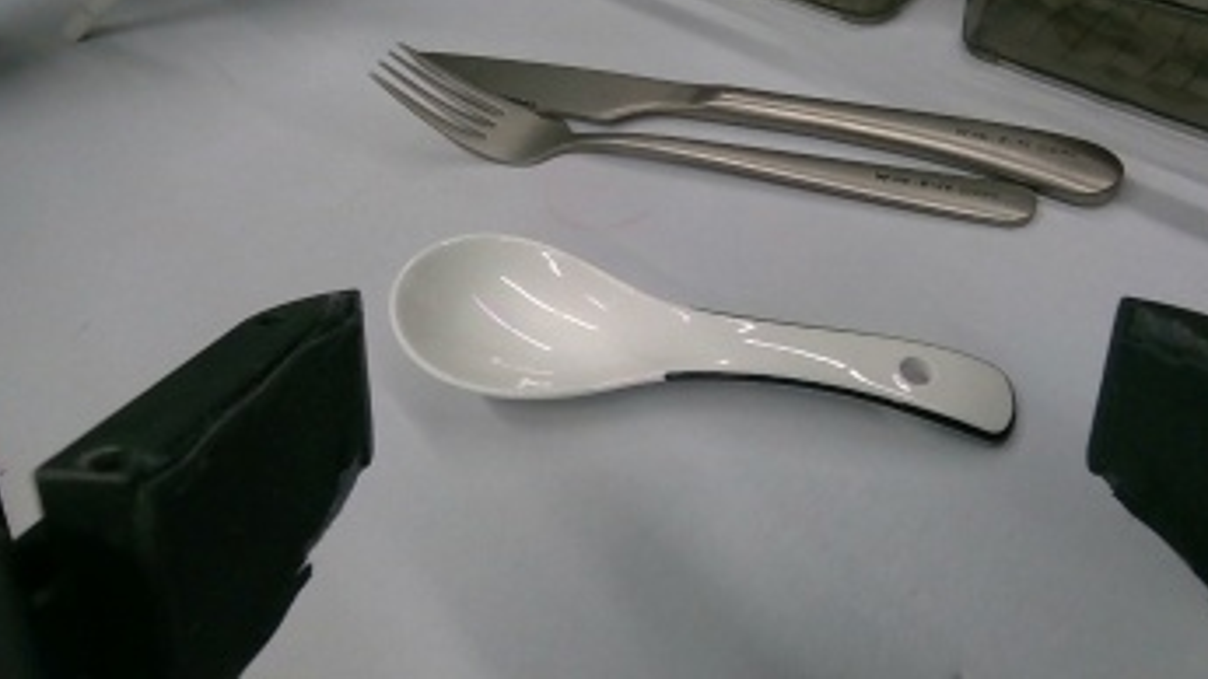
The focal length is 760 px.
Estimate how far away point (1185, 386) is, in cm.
7.4
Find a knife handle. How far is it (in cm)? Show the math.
Position in the image: (1055, 162)
Opposite edges: (715, 88), (1118, 180)
Apparent size = sqrt((1118 - 715)^2 + (180 - 88)^2) = 413 px
Actual size: about 10.8 cm
Depth = focal length * actual size / apparent size = 760 * 10.8 / 413 = 19.9 cm
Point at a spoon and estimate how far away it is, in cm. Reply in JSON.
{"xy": [519, 323], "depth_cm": 18.1}
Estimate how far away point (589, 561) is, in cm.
14.8
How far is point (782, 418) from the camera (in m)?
0.159
